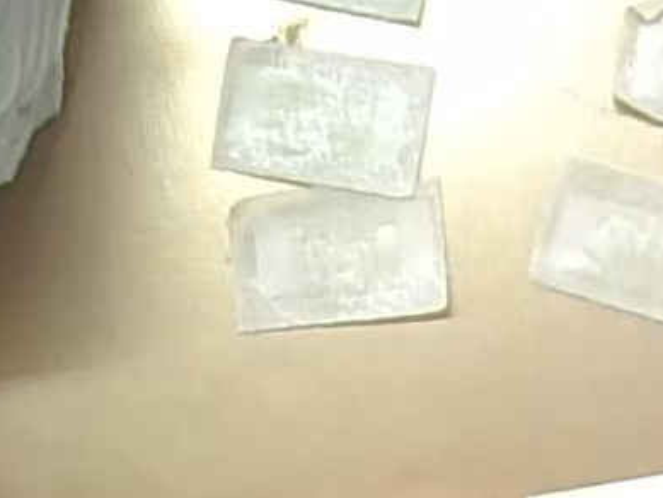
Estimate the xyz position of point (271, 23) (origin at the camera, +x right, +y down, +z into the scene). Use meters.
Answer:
(-0.016, -0.060, 0.288)

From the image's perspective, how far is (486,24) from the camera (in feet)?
0.92

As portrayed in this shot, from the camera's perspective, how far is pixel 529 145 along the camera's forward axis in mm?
275

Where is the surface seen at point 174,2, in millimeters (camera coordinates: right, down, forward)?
(-42, -66, 292)

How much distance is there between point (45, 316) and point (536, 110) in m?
0.14

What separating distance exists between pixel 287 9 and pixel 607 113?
8.9 centimetres

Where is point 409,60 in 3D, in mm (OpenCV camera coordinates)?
(21, -49, 283)

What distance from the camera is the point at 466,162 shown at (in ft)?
0.91

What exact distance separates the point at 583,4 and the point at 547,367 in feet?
0.31

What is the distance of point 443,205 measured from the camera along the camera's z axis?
0.28m

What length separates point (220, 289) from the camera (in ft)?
0.94

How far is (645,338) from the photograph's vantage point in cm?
26.8

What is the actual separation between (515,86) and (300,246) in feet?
0.23

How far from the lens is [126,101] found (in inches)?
11.58

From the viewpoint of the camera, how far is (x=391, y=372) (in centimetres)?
28.0

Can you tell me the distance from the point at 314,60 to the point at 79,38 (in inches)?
2.54

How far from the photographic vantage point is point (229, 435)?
0.28 metres

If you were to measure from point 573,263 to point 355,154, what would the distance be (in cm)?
6.3
